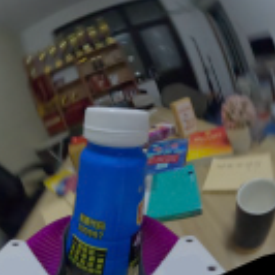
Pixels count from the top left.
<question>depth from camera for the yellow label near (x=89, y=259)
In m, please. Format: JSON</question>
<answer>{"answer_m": 0.089}</answer>
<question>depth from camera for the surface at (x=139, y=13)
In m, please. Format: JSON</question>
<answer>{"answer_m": 3.006}</answer>
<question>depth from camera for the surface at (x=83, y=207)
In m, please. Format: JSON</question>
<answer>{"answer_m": 0.091}</answer>
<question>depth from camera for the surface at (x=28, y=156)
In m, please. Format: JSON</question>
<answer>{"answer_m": 2.232}</answer>
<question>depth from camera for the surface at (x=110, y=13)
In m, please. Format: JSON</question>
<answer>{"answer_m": 2.928}</answer>
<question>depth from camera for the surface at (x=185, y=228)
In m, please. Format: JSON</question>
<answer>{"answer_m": 0.336}</answer>
